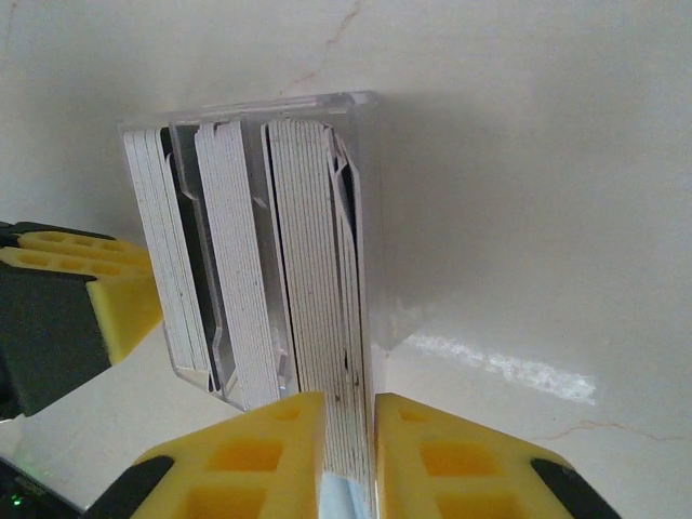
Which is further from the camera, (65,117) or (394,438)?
(65,117)

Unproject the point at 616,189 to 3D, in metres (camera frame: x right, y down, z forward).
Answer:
(0.081, -0.021, 0.124)

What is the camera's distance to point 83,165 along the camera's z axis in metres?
0.23

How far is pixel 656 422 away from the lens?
141mm

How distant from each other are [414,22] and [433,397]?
5.55 inches

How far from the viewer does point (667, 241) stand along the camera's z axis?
0.12 m

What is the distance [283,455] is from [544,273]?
11.1 cm

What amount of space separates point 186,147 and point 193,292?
0.05 meters

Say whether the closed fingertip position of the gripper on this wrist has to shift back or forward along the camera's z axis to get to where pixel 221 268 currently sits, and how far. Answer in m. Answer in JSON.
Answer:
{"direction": "forward", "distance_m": 0.026}

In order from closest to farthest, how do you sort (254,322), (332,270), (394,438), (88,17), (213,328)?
(394,438) < (332,270) < (254,322) < (213,328) < (88,17)

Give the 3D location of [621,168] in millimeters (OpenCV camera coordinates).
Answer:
(80, -27, 122)

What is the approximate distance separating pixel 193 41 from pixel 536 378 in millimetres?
189

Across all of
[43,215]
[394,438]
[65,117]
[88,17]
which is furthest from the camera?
[43,215]

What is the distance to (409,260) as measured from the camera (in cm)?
16.2

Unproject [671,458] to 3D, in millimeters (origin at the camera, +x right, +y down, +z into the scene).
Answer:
(111, 68, 143)

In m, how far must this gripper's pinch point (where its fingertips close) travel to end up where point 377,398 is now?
0.01

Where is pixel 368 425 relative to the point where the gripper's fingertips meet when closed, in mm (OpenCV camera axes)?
(5, 7, 10)

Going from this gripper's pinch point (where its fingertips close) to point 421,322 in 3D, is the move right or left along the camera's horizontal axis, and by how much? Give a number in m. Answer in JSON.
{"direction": "right", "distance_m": 0.029}

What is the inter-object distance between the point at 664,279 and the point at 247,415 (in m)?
0.13

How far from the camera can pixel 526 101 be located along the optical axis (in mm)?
127

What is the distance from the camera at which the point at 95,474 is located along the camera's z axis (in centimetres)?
36.1

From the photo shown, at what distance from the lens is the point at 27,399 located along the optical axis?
6.08 inches

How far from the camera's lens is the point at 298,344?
10.8cm

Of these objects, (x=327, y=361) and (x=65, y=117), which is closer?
(x=327, y=361)

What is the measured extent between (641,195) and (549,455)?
9.3 centimetres

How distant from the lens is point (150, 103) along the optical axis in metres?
0.19

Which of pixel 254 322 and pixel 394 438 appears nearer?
pixel 394 438
